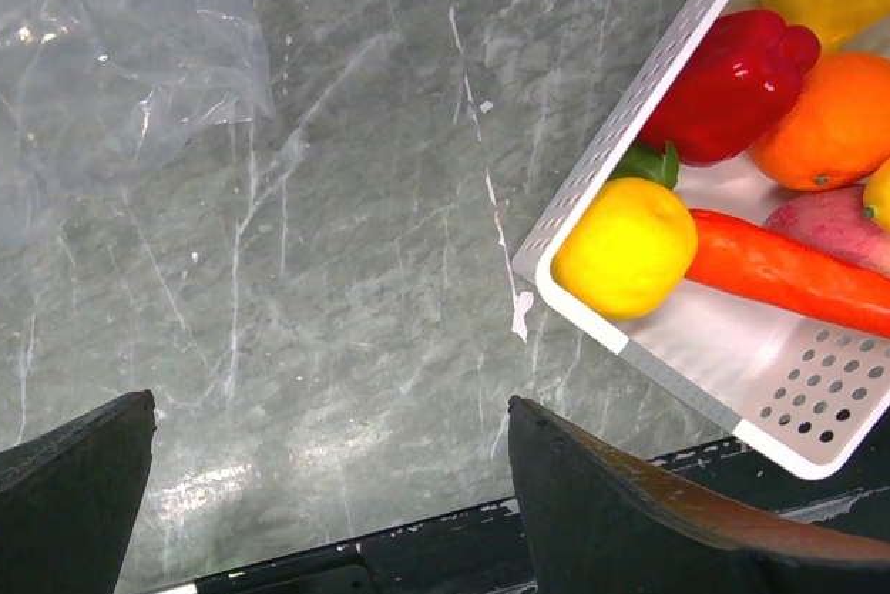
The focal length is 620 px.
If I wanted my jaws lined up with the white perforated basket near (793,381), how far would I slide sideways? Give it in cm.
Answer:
Right 28.6 centimetres
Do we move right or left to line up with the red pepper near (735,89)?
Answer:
Right
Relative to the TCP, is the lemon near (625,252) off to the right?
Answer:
Yes
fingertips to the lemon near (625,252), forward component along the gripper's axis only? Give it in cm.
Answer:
Approx. 15.5 centimetres
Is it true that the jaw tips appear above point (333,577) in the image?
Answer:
Yes
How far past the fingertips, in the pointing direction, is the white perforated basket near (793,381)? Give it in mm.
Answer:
Approx. 145 millimetres
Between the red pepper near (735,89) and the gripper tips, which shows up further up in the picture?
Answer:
The red pepper near (735,89)
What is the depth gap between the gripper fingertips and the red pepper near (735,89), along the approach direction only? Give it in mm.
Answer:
Approx. 215 millimetres
